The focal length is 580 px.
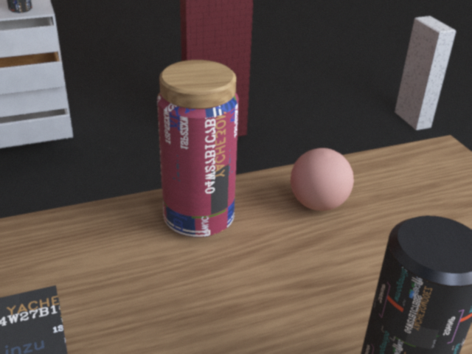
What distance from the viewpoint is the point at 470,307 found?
294 mm

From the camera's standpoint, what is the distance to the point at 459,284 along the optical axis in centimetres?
28.1

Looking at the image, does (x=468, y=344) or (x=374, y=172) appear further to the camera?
(x=374, y=172)

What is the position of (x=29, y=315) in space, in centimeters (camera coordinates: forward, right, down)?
(40.6, -14.5, 9.7)

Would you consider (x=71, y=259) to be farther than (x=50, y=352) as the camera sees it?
Yes

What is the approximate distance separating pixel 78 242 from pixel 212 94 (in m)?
0.178

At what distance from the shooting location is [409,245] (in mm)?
298

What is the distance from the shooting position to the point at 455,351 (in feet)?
1.035

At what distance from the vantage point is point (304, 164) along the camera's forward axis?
0.509 m

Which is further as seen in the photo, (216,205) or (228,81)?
(216,205)

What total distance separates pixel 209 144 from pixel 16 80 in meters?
1.668

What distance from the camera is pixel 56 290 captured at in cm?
42.5

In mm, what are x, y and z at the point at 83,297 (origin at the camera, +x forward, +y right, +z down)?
(440, -115, 91)

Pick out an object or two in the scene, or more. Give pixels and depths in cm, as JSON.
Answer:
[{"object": "ball", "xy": [321, 179], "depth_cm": 49.9}]

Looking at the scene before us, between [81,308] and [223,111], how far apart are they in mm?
180

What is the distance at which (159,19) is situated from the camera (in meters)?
3.397

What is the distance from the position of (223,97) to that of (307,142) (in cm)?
191.7

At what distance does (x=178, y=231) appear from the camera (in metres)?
0.494
